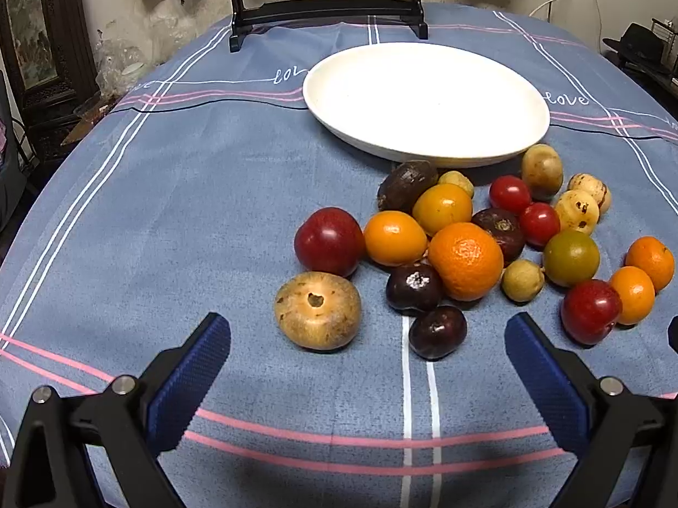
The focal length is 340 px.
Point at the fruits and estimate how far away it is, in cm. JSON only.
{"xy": [465, 260], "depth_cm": 17.2}
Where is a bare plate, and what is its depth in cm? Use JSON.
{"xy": [426, 104], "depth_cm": 34.8}
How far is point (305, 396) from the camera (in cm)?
15.0
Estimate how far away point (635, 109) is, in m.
0.382
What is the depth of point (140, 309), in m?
0.183
